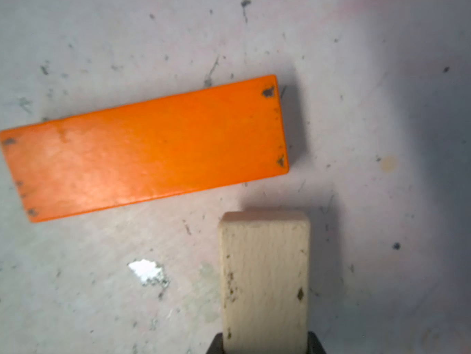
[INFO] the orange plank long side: 9.0 centimetres
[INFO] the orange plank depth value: 7.5 centimetres
